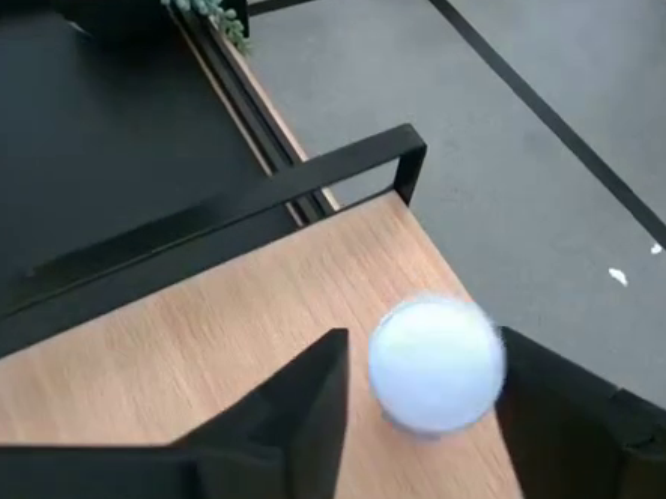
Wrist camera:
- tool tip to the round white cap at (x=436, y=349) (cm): 1.6
